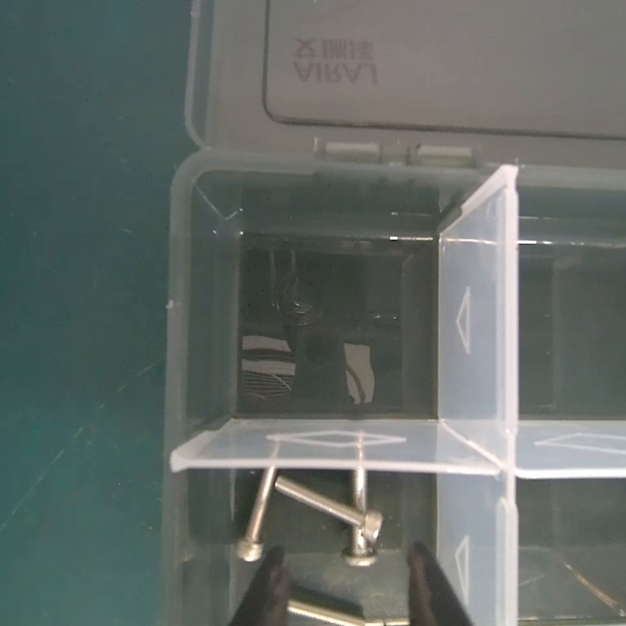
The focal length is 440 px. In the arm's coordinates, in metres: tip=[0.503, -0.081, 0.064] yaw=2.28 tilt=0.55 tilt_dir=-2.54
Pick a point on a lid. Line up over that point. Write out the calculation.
Lid: at (608, 51)
Spot straight below the gripper: (333, 507)
Gap right in the picture ≈ 0.093 m
Gap up in the picture ≈ 0.143 m
Picture right, in the arm's axes = (cos(yaw), sin(yaw)) = (cos(2.28), sin(2.28)) = (-0.651, 0.759)
Picture up, in the arm's axes = (-sin(yaw), cos(yaw)) = (-0.759, -0.651)
Move = gap right × picture right + gap up × picture up = 0.093 × (-0.651, 0.759) + 0.143 × (-0.759, -0.651) = (-0.169, -0.023) m
New position = tip + move = (0.503, -0.081) + (-0.169, -0.023) = (0.334, -0.104) m
Distance to move = √((-0.169)² + (-0.023)²) = 0.171 m
Lined up to begin with (within 0.02 m)? 0.171 ≥ 0.02, so no
